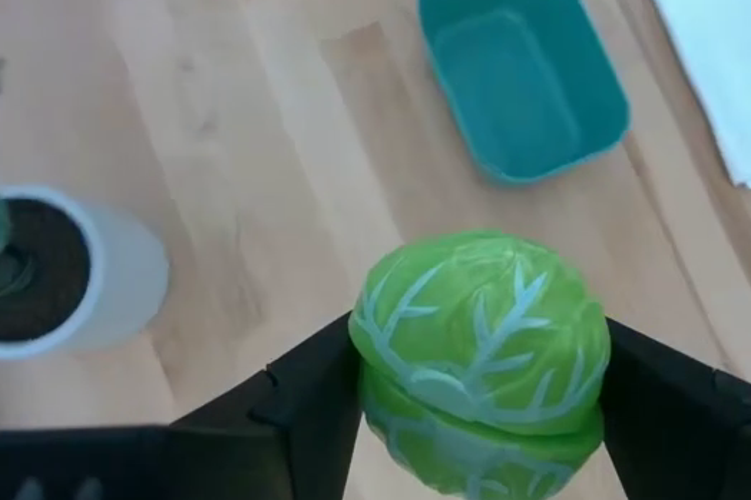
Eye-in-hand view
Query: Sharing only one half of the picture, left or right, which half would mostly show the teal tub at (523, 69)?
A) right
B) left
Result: A
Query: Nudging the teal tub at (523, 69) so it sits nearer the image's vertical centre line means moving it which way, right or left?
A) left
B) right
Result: A
